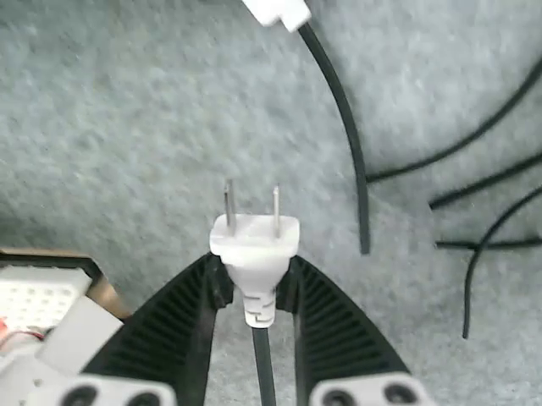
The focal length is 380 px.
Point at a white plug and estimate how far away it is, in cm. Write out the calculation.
Location: (254, 241)
Endpoints: (210, 239), (288, 264)
Size in the image = √((288 − 210)² + (264 − 239)²) = 82 px
Real size ≈ 2.4 cm
Depth = focal length × real size / size in the image = 380 × 2.4 / 82 = 11.1 cm
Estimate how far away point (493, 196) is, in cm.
21.2
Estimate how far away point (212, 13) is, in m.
0.17
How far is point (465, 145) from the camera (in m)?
0.19
